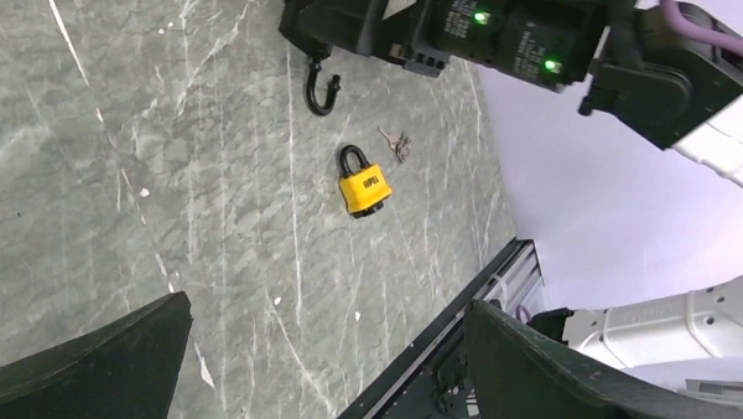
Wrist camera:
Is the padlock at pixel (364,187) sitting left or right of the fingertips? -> In the photo, the padlock at pixel (364,187) is found to the right of the gripper.
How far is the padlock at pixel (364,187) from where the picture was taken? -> The padlock at pixel (364,187) sits 18.7 inches from the camera.
